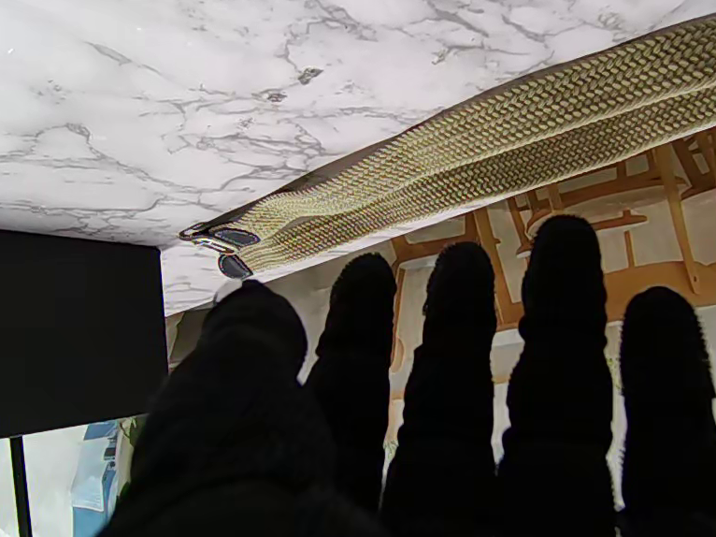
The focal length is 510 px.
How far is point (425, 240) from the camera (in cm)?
69.6
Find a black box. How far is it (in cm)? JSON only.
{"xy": [22, 335], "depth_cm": 36.1}
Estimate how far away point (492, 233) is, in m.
0.66
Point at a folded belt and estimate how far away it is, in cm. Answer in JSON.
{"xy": [518, 141], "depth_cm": 29.4}
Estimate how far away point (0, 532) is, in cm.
181.1
